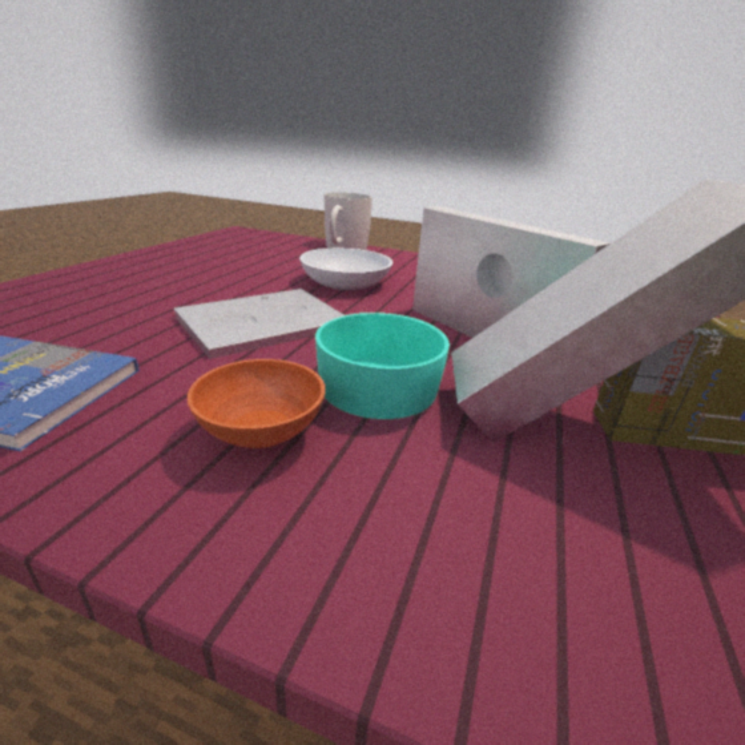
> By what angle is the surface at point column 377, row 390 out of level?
86°.
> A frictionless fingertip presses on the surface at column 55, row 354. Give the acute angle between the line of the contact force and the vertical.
0°.
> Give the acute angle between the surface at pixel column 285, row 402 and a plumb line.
47°.
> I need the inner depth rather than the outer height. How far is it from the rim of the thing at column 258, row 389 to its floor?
32mm.
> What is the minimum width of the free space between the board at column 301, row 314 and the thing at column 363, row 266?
30mm.
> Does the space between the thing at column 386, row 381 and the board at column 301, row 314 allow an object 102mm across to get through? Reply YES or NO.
NO.
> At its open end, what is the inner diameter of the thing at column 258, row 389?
88mm.
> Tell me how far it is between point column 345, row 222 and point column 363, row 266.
152mm.
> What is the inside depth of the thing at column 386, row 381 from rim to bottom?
45mm.
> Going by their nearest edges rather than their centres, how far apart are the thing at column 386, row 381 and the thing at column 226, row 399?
15mm.
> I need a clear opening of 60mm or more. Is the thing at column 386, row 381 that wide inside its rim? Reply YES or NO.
YES.
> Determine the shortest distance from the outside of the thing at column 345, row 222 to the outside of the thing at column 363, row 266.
87mm.
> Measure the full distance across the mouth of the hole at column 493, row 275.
46mm.
